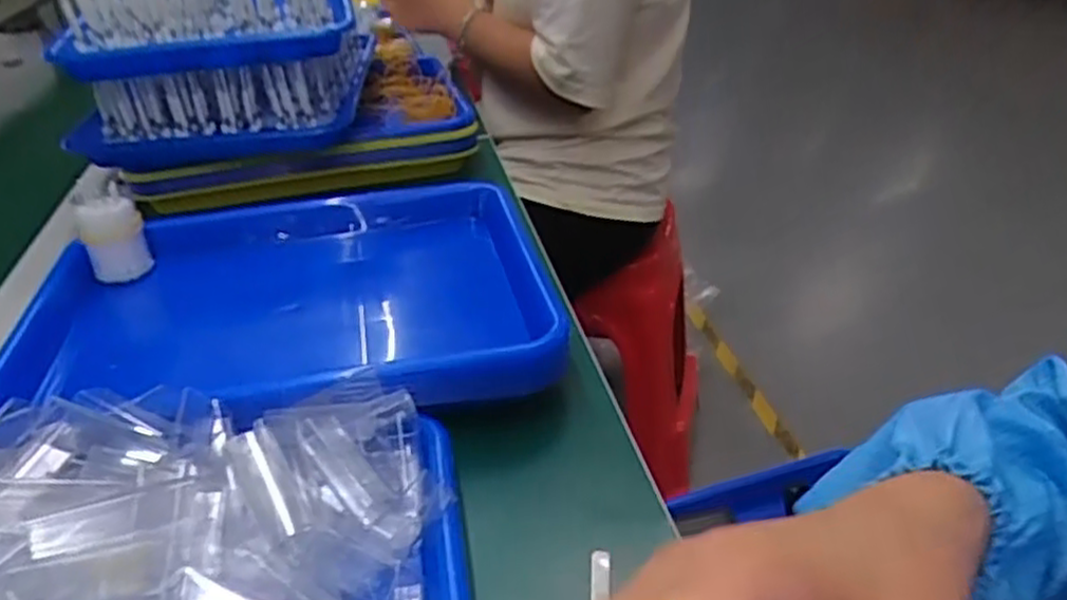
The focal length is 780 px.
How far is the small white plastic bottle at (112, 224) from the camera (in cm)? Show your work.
Opposite edges: (86, 170), (134, 281)
Physical size ≈ 8.9 cm
Size in the image = √((134 − 86)² + (281 − 170)²) = 121 px
Distance from the camera = focal length × physical size ÷ size in the image = 780 × 8.9 ÷ 121 = 57.4 cm
